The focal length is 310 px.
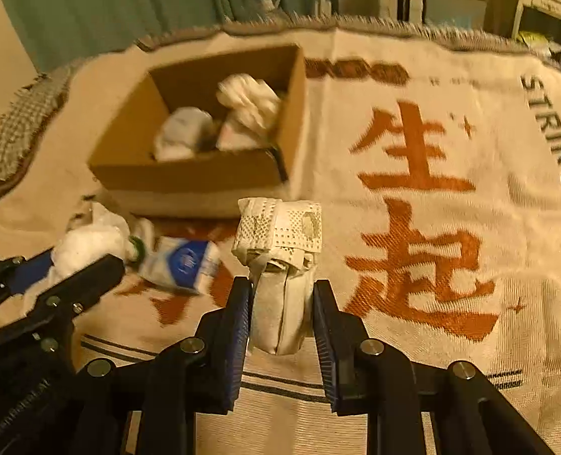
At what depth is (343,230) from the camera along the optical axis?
30.7cm

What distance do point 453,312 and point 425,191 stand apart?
15.1cm

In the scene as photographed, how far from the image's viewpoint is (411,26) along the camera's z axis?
512mm

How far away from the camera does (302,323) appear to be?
0.117m

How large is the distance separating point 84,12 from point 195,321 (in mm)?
1329

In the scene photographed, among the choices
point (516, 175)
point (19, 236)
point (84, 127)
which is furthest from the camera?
point (84, 127)

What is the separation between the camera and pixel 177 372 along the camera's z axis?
0.070m

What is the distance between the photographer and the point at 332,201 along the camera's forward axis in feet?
1.078

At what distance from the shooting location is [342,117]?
39.7 cm

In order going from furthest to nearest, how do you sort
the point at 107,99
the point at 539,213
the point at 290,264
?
the point at 107,99 → the point at 539,213 → the point at 290,264

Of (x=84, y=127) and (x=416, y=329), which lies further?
(x=84, y=127)

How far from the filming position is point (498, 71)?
392 mm

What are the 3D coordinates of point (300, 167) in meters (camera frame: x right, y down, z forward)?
(0.024, -0.070, 0.353)

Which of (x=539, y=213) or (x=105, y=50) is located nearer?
(x=539, y=213)

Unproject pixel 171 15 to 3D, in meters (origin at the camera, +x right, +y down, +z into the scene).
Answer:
(-0.635, -1.209, 1.395)

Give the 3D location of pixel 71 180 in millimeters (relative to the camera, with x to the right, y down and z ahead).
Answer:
(-353, -74, 430)

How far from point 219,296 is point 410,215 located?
212mm

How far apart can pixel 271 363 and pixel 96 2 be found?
1.461 m

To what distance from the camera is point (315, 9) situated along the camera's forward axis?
1.704 meters

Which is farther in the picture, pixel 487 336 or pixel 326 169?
pixel 326 169

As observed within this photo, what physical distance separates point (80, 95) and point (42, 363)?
593mm

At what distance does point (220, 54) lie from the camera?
1.129 feet

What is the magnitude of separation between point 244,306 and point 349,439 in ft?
0.581
